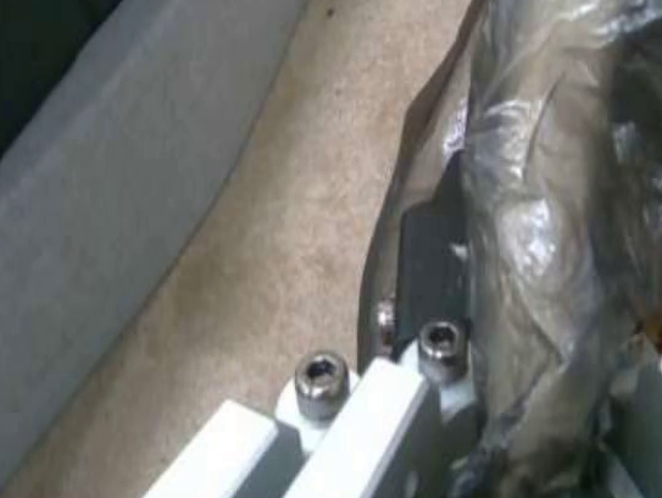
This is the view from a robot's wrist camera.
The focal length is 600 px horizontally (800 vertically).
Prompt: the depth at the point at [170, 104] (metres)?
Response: I'd say 0.543 m.

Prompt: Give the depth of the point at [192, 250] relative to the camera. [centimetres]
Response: That's 61.6 cm.

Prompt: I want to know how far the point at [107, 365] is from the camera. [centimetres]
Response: Around 57.6 cm.

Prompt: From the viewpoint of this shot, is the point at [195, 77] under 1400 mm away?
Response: Yep

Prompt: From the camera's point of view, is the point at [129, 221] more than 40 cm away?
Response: Yep

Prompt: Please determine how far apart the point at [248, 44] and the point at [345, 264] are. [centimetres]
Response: Around 20.7 cm.

